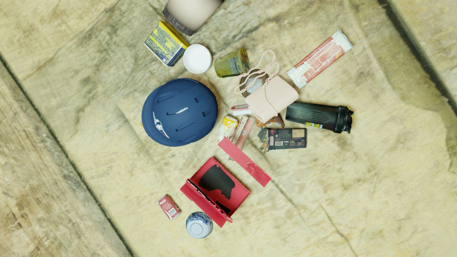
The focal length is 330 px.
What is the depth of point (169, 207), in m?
1.284
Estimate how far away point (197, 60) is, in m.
1.172
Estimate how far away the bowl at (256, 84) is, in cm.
118.4
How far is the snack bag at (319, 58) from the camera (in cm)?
112.6
